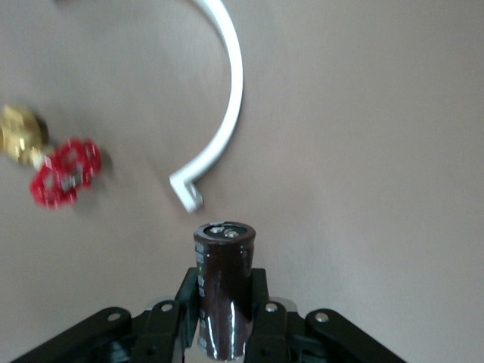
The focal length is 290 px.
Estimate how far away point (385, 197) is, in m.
0.234
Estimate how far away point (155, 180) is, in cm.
22.5
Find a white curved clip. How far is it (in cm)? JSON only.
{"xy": [182, 179], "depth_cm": 20.1}
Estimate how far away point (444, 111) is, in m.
0.222
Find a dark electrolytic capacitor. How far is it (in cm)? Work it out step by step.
Pixel: (224, 243)
Edges: (199, 291), (249, 291)
Size in pixels = 249 - 199 = 50 px
True size ~ 2.4 cm
Depth = focal length * true size / size in pixels = 290 * 2.4 / 50 = 13.9 cm
